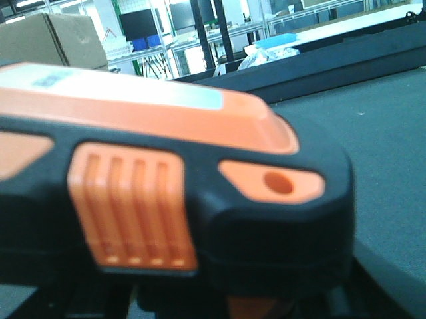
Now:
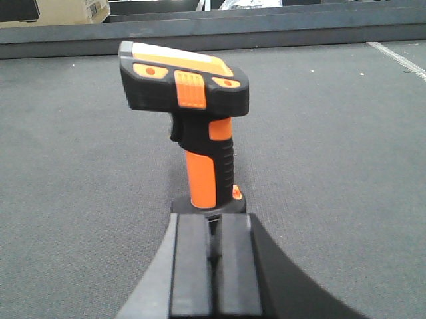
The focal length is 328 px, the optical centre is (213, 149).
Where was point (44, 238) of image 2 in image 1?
out of view
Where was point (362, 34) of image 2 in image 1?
[411, 59]
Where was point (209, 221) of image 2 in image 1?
out of view
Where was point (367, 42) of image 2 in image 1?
[421, 67]
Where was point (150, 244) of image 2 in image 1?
out of view
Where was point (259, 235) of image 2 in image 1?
on the gripper
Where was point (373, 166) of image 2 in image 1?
out of view
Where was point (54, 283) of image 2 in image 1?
out of view
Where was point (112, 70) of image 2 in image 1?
hidden
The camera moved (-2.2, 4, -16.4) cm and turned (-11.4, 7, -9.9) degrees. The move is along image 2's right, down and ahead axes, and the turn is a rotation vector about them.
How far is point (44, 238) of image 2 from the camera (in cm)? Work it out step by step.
In image 1: out of view, so can't triangulate
Estimated depth ≈ 34.3 cm
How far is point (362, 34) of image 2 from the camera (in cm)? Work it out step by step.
In image 1: (411, 59)
Lens distortion: small
With the camera's turn undone = (411, 59) rotated by (11.4, -7, 9.9) degrees = (388, 26)
Shift in x = 388 - 362 = 26 px
Pixels from centre = 388 - 213 = 175 px
Depth = (focal length · move right - pixels from centre · move ahead) / shift = (328 · (-2.2) - 175 · (-16.4)) / 26 = (-721.6 - (-2870)) / 26 = 2148.4 / 26 = 82.6 cm
